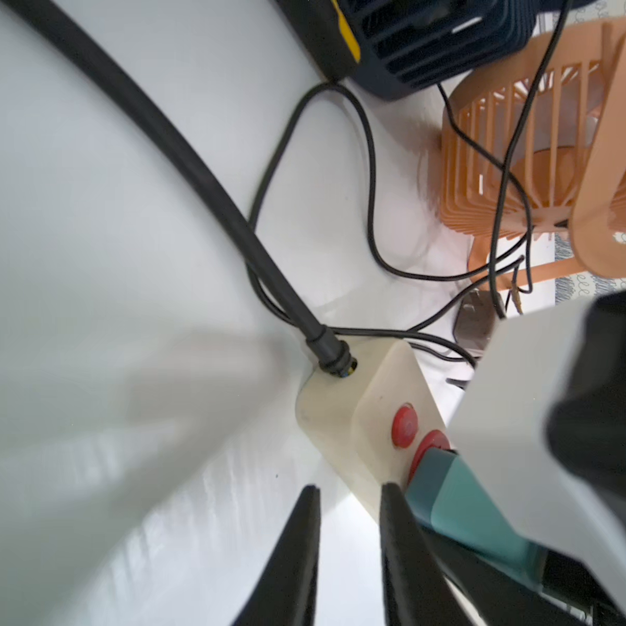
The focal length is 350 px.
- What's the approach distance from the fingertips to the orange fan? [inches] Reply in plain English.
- The approach depth from the fingertips to the orange fan is about 3.3 in.
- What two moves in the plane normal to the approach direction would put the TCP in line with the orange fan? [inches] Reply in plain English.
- To point right at the orange fan, I need to shift 4.0 in right and 3.0 in up.
